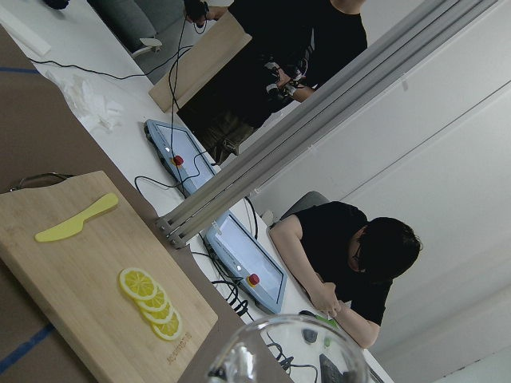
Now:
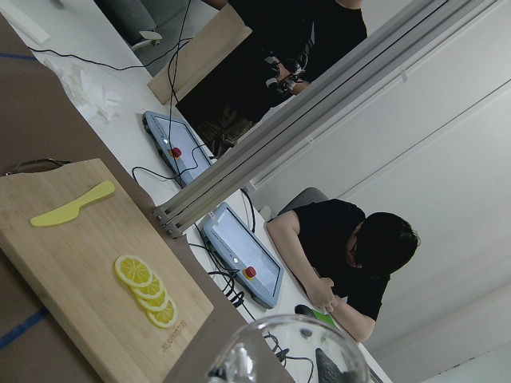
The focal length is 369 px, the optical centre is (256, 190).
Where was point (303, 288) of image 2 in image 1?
[307, 294]
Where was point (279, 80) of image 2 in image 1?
[279, 85]
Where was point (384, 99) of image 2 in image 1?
[384, 102]
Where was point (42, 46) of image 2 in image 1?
[44, 58]
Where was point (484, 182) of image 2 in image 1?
[486, 183]
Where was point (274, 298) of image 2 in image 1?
[278, 305]
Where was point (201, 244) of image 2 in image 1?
[204, 252]
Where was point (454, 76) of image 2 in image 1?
[454, 78]
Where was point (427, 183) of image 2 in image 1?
[429, 185]
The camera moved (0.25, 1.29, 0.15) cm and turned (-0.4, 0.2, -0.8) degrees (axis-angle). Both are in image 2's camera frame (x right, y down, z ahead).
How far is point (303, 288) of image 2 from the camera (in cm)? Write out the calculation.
Match in image 1: (307, 294)
Lens distortion: small
Corrected for the turn = (307, 294) rotated by (0.4, -0.2, 0.8) degrees = (304, 292)
Disparity in y = 292 - 288 = 4 px, too small to triangulate
Depth ≈ 130.9 cm
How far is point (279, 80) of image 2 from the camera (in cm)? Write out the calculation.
Match in image 1: (279, 85)
Lens distortion: small
Corrected for the turn = (279, 85) rotated by (0.4, -0.2, 0.8) degrees = (279, 83)
Disparity in y = 83 - 80 = 3 px, too small to triangulate
Depth ≈ 129.3 cm
